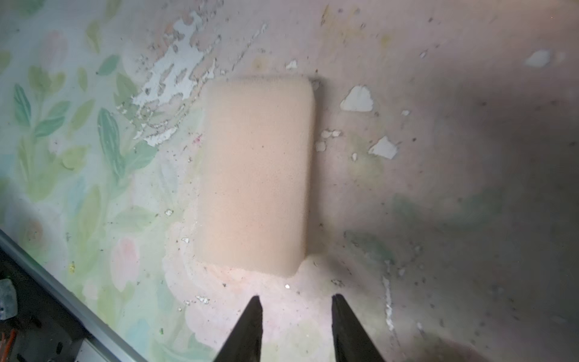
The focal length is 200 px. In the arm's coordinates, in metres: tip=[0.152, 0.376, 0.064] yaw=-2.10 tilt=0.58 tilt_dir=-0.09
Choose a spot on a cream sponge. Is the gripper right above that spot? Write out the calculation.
Cream sponge: at (256, 175)
Spot straight below the gripper: (311, 270)
Offset right in the picture ≈ -0.032 m
Offset up in the picture ≈ 0.060 m
Picture right, in the arm's axes = (cos(yaw), sin(yaw)) = (cos(-2.10), sin(-2.10)) = (-0.505, -0.863)
Picture up, in the arm's axes = (-sin(yaw), cos(yaw)) = (0.863, -0.505)
Move = offset right * picture right + offset up * picture up = -0.032 * (-0.505, -0.863) + 0.060 * (0.863, -0.505) = (0.068, -0.003) m
Goal = tip + move = (0.152, 0.376) + (0.068, -0.003) = (0.220, 0.373) m
Length of the move = sqrt(0.068^2 + (-0.003)^2) = 0.068 m
Lined up (within 0.02 m)? 0.068 >= 0.02, so no
